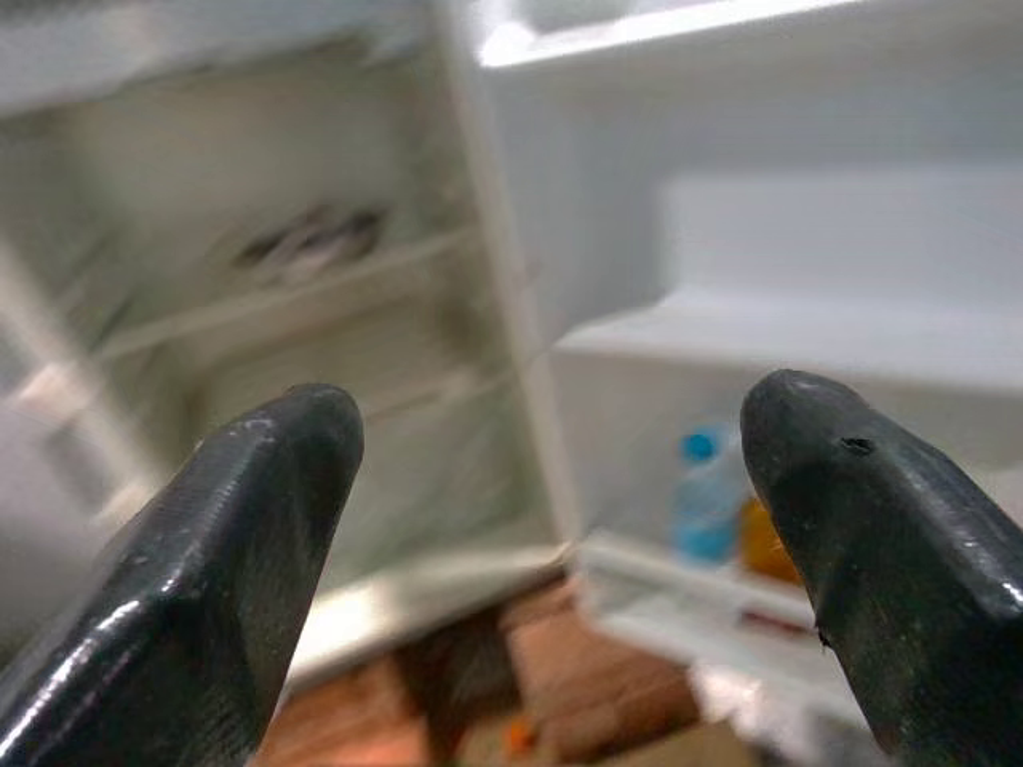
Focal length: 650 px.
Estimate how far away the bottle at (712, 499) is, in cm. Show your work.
Physical size ≈ 11.9 cm
Opposite edges: (712, 427), (712, 563)
Apparent size = 563 - 427 = 136 px
Depth = focal length × physical size / apparent size = 650 × 11.9 / 136 = 56.9 cm
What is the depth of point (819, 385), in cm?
9.4
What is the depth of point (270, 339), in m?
0.88
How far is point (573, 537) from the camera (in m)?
0.61
